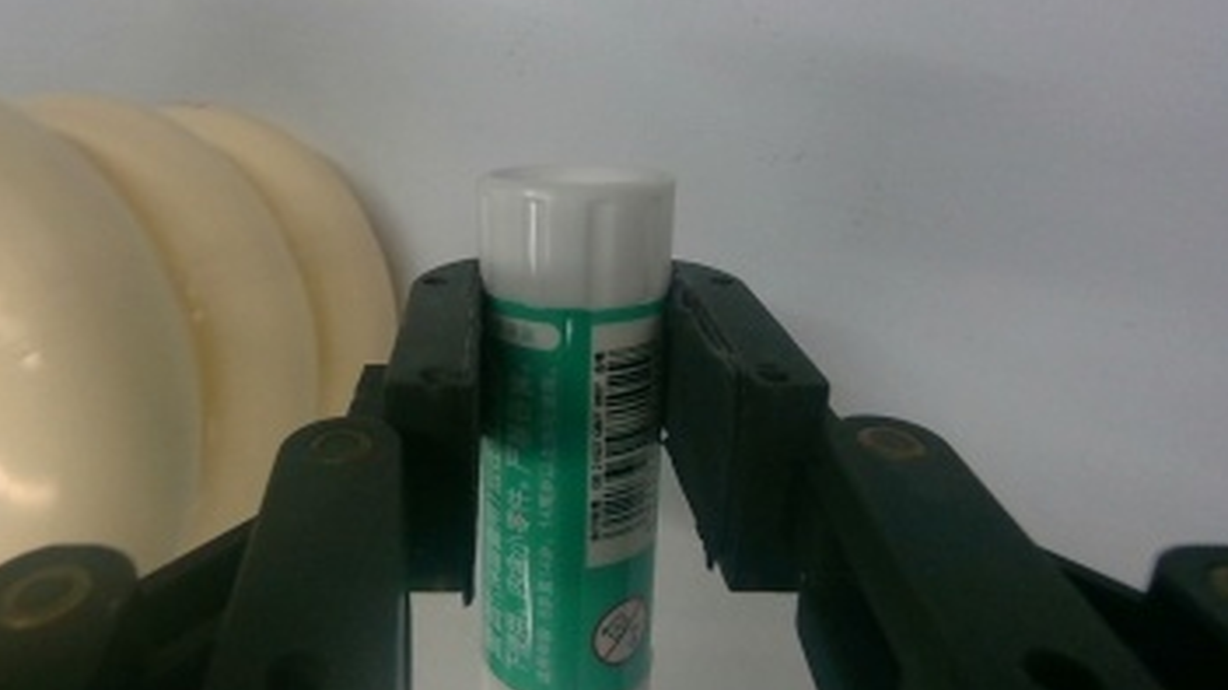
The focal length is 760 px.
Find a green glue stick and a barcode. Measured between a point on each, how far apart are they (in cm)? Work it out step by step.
Green glue stick: pixel (575, 222), depth ≈ 8.4 cm
Barcode: pixel (624, 446), depth ≈ 8.7 cm
Offset across the image ≈ 2.6 cm
Depth offset = 8.7 − 8.4 = 0.3 cm
Straight-line distance = √(offset across the image² + depth offset²) = √(2.6² + 0.3²) = 2.6 cm
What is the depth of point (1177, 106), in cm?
12.1
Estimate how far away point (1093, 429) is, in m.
0.132
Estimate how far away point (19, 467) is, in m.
0.095
